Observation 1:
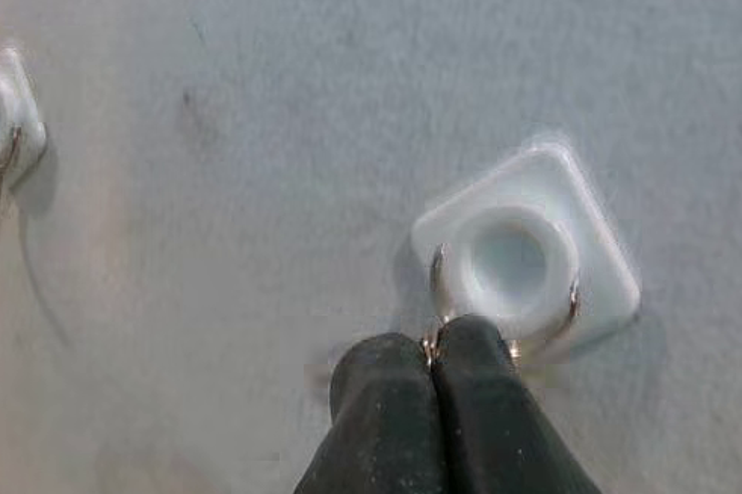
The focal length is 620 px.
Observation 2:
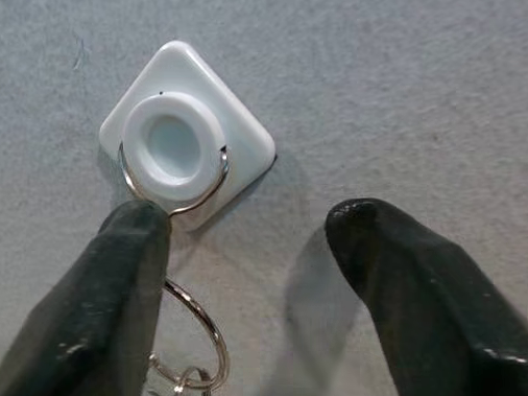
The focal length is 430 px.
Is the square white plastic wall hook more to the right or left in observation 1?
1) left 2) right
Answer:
2
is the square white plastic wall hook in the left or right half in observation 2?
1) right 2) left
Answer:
2
